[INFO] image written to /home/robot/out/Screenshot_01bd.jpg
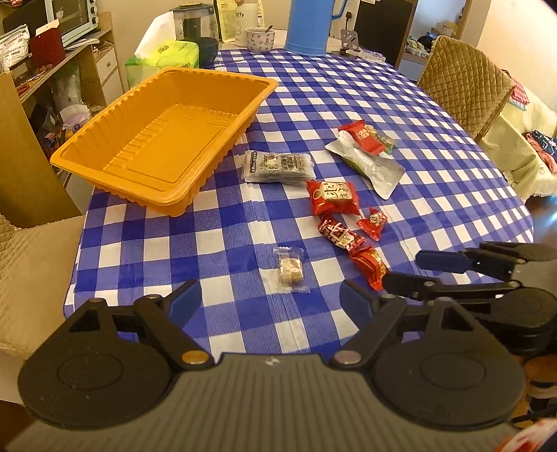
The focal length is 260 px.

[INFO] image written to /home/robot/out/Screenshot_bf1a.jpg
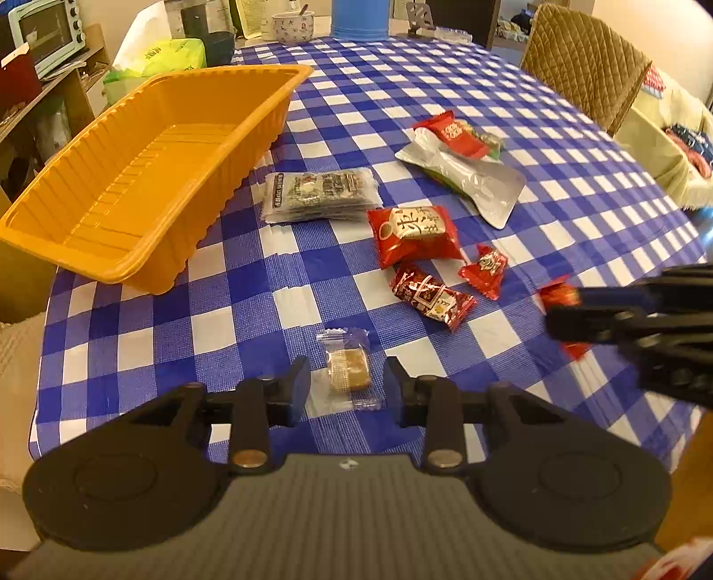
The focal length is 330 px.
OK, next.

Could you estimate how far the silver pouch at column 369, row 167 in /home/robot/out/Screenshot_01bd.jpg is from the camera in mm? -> ~323 mm
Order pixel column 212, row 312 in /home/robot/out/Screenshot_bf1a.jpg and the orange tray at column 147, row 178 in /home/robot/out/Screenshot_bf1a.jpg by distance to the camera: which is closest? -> Pixel column 212, row 312 in /home/robot/out/Screenshot_bf1a.jpg
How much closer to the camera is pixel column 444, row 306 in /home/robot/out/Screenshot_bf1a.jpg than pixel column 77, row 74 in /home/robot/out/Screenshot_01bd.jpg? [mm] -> 598 mm
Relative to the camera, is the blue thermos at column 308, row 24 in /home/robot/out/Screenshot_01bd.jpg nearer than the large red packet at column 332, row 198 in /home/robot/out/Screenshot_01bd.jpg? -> No
